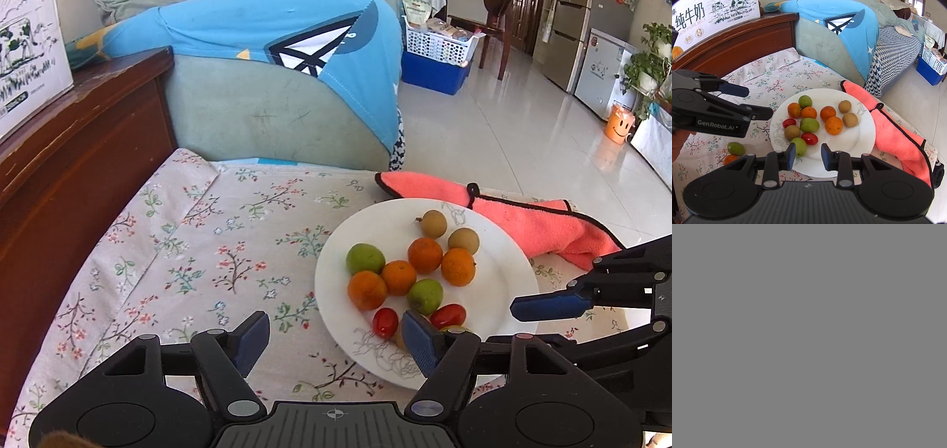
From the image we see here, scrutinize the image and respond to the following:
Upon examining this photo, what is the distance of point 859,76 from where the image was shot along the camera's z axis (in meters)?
0.350

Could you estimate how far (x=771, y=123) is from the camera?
249 mm

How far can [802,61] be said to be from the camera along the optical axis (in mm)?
437

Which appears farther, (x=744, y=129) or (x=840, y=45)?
(x=840, y=45)

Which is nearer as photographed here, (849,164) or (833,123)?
(849,164)

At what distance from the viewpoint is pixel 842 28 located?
28.2 centimetres

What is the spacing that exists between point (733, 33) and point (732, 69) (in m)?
0.128

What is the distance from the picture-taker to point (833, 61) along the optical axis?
0.383 meters

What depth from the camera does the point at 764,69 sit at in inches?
15.74

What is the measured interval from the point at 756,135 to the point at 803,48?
1.282ft

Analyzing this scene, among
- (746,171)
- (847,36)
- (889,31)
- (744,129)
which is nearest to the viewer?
(746,171)

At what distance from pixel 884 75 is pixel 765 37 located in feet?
1.746

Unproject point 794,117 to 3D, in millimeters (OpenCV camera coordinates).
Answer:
(-27, 4, 254)

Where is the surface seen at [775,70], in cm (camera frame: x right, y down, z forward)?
(-10.9, -15.7, 41.2)

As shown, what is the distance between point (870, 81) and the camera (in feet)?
1.370

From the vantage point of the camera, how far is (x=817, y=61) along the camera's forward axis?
0.429 meters

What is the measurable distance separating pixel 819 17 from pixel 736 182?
0.435m

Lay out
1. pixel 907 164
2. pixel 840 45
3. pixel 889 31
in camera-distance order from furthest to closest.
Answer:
pixel 889 31
pixel 840 45
pixel 907 164

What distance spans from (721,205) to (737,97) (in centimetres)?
34.1

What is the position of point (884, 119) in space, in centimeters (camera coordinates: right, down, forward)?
(15.8, 0.6, 22.6)

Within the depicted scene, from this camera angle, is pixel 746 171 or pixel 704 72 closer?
pixel 746 171

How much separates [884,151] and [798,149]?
0.156 m

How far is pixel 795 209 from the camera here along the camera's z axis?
0.041m
